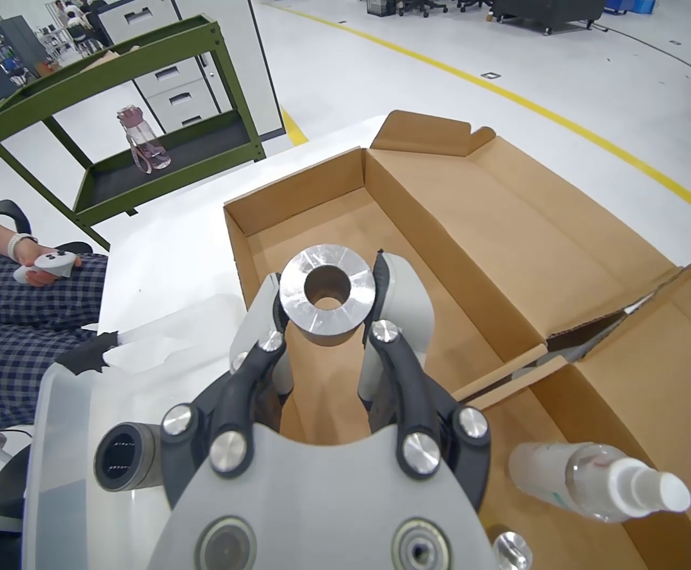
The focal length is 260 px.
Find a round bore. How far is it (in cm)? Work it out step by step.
Pixel: (358, 286)
Endpoints: (293, 257), (362, 324)
Span in the image = sqrt((362 - 293)**2 + (324 - 257)**2) = 96 px
Actual span ~ 4.0 cm
Distance from the camera = focal length * actual span / span in the image = 260 * 4.0 / 96 = 10.8 cm
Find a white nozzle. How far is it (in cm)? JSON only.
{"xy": [572, 481], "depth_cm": 12.1}
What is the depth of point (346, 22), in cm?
320.9
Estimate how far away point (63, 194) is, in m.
1.937
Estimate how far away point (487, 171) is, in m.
0.402
